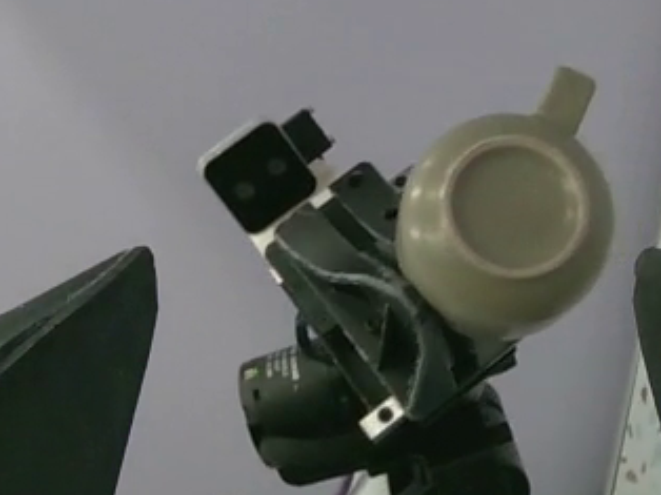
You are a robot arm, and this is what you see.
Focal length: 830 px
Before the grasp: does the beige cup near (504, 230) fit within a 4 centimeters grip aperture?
no

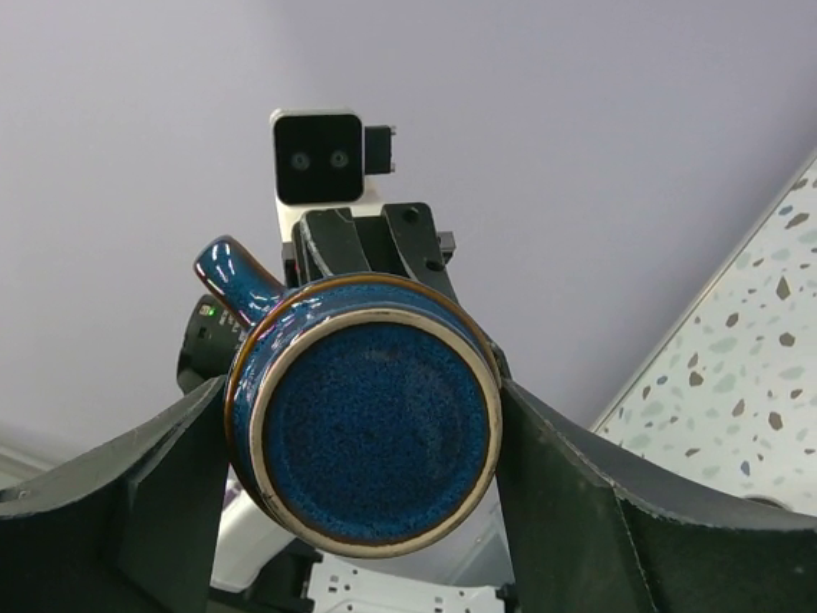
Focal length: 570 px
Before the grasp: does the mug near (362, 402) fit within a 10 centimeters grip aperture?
yes

